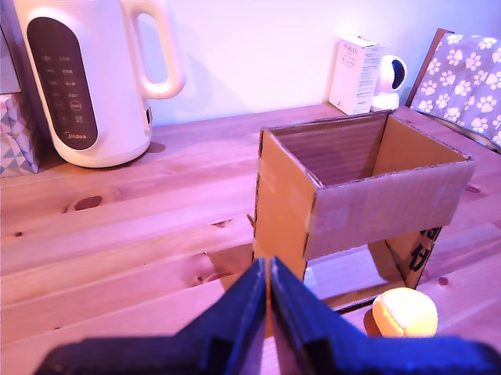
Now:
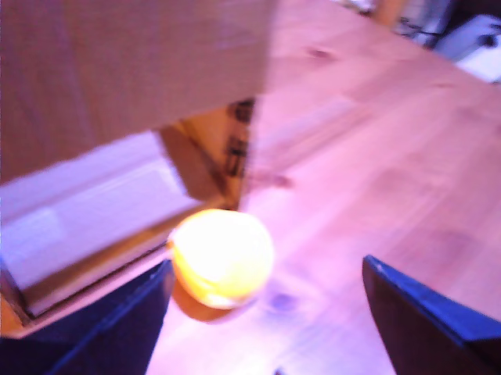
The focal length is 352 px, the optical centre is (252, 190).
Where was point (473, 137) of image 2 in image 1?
out of view
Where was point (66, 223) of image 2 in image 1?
[310, 278]
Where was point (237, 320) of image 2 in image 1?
hidden
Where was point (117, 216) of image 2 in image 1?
[338, 280]
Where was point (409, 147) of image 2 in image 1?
out of view
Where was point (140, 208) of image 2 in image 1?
[350, 278]
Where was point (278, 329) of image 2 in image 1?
hidden
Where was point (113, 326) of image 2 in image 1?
on the gripper
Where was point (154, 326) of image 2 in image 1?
on the gripper
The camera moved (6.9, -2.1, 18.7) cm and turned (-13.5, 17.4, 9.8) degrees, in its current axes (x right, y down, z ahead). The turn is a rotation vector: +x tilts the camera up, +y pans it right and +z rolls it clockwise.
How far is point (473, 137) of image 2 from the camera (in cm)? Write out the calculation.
Match in image 1: out of view, so can't triangulate
Depth ≈ 34.8 cm
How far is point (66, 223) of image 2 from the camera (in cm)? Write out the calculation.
Match in image 1: (310, 278)
Lens distortion: small
With the camera's turn undone = (310, 278) rotated by (13.5, -17.4, -9.8) degrees = (209, 191)
Shift in x = 209 - 66 = 143 px
Pixels from centre = 209 - 252 = -43 px
Depth = (focal length * move right - pixels from centre * move ahead) / shift = (352 * 6.9 - (-43) * 18.7) / 143 = (2428.8 - (-804.1)) / 143 = 3232.9 / 143 = 22.6 cm
